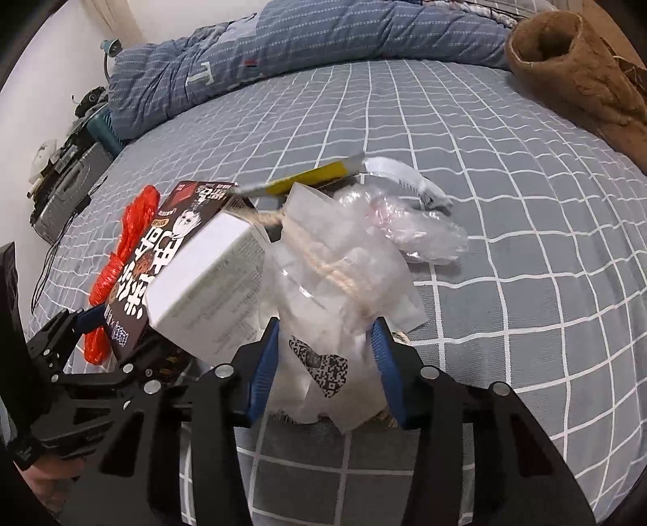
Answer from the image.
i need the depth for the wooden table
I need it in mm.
I can't see the wooden table here.

